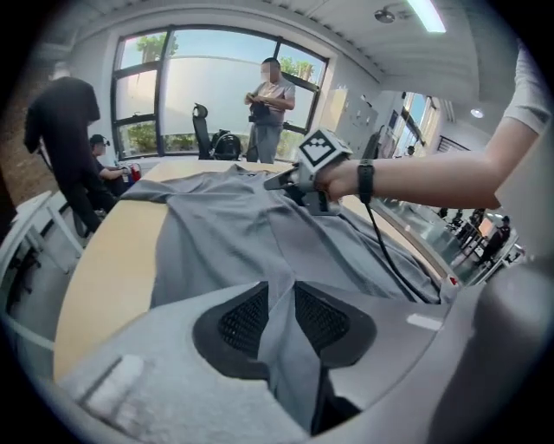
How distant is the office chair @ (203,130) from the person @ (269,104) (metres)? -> 0.79m
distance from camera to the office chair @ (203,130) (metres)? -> 1.20m
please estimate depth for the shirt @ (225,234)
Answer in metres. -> 0.24m
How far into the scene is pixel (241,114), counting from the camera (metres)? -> 1.72m
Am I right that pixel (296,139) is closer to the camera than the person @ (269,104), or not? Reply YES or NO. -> NO
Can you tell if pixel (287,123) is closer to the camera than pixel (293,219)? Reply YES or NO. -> NO
